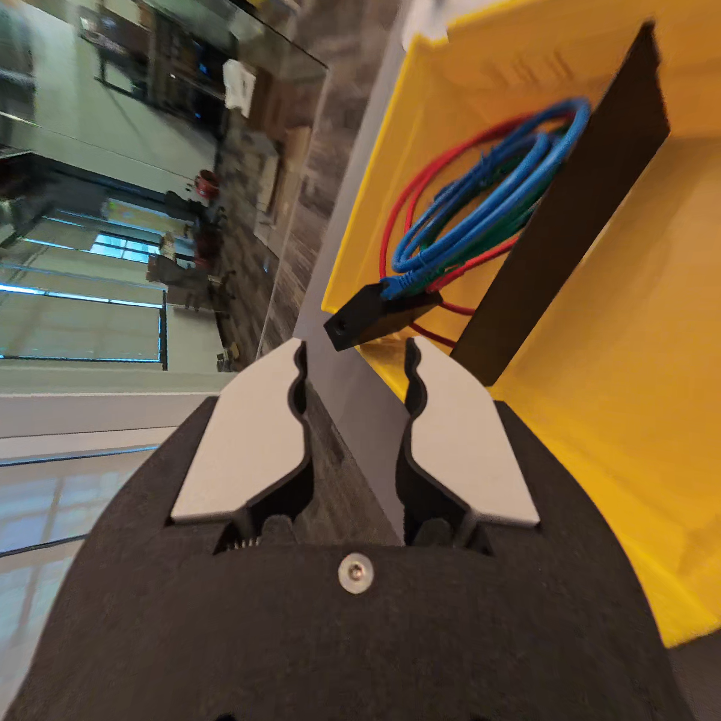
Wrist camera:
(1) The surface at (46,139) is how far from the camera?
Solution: Roughly 4.76 meters
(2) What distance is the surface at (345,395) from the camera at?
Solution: Roughly 0.44 meters
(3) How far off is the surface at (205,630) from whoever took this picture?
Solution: Roughly 0.04 meters
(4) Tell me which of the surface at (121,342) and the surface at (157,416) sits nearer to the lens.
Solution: The surface at (157,416)
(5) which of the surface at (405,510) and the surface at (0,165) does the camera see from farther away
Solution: The surface at (0,165)
